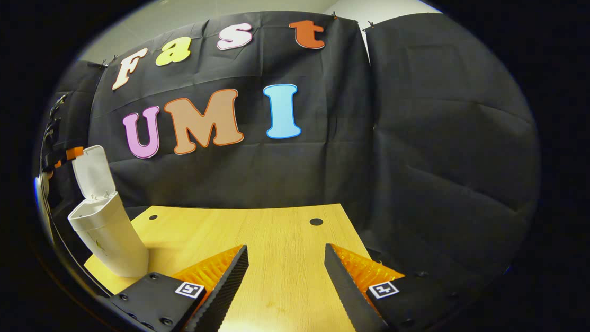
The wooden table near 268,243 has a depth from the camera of 22.2 in.
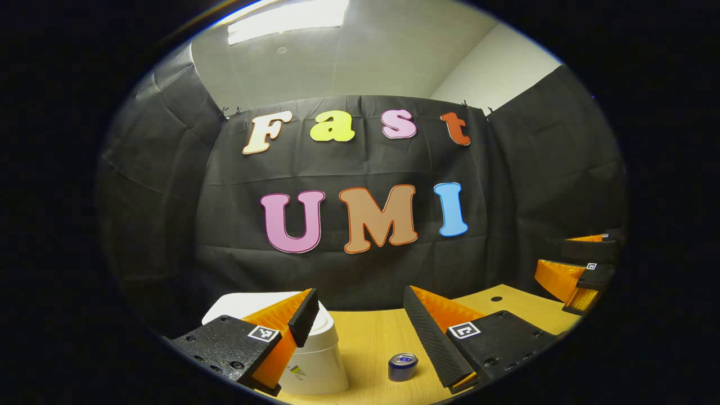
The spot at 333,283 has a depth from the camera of 28.7 in.
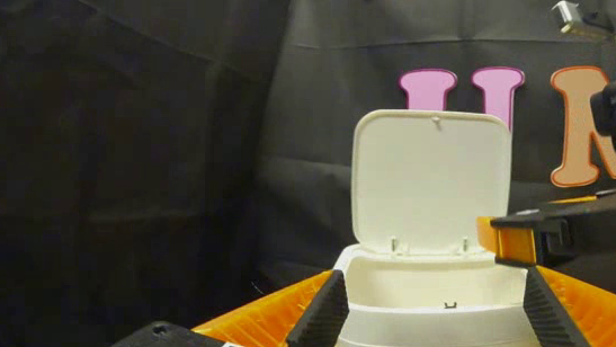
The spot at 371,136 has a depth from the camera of 16.2 in.
